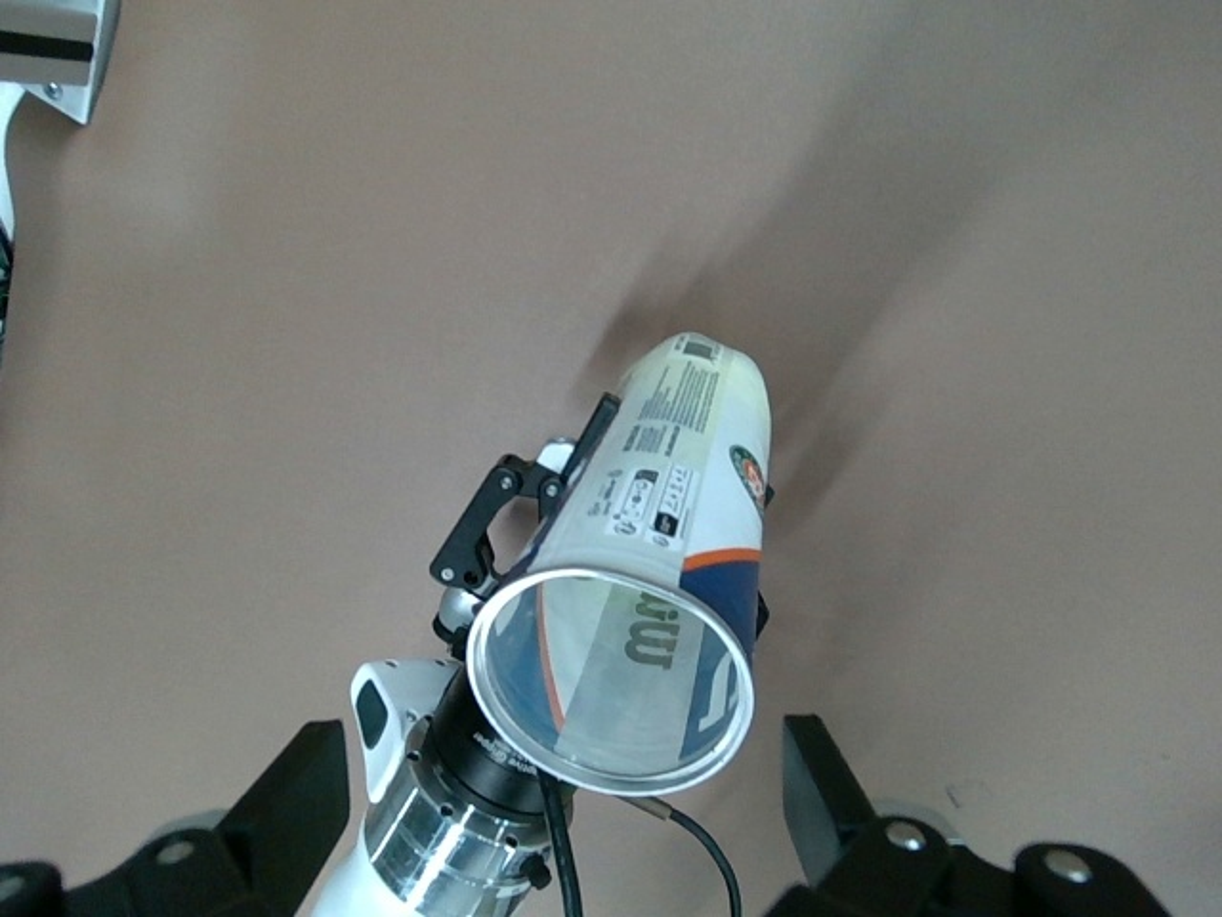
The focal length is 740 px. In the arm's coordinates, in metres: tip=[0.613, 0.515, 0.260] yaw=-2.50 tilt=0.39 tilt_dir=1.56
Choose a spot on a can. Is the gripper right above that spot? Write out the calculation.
Can: pixel (642, 545)
Spot straight below the gripper: (706, 380)
Gap right in the image ≈ 0.011 m (as if seen from straight overhead; perspective puts the point's pixel left of the landing spot)
Gap up in the image ≈ 0.029 m (as if seen from straight overhead; perspective puts the point's pixel below the landing spot)
Image right, in the arm's axes = (cos(yaw), sin(yaw)) = (cos(-2.50), sin(-2.50)) = (-0.801, -0.598)
Image up, in the arm's axes = (-sin(yaw), cos(yaw)) = (0.598, -0.801)
Move = gap right · image right + gap up · image up = 0.011 · (-0.801, -0.598) + 0.029 · (0.598, -0.801) = (0.009, -0.030) m
Target = tip + move = (0.613, 0.515) + (0.009, -0.030) = (0.622, 0.485) m
Length of the move = √(0.009² + (-0.030)²) = 0.031 m
Lined up (within 0.02 m)? 0.031 ≥ 0.02, so no
